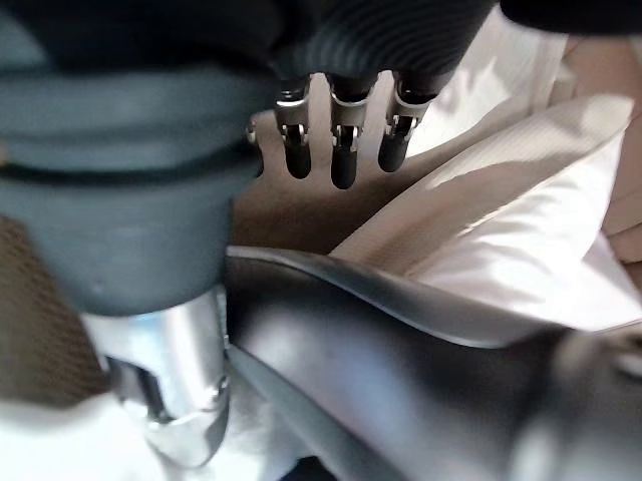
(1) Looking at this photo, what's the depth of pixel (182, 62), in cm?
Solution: 5.8 centimetres
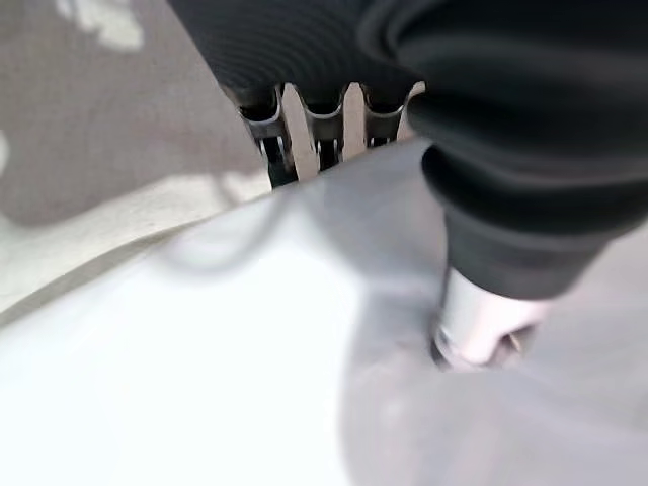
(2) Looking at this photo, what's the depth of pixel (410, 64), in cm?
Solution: 6.8 centimetres
